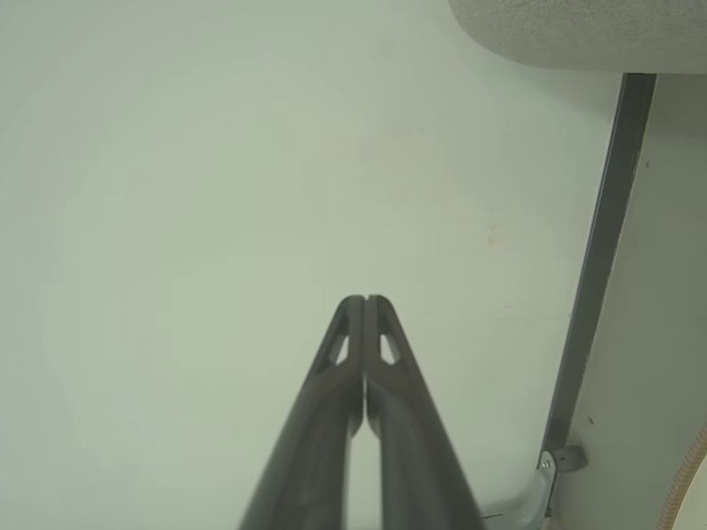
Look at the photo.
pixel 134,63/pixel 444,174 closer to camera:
pixel 134,63
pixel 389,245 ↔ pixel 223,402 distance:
0.374 m
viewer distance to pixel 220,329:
0.646 m
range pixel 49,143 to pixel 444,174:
0.463 m
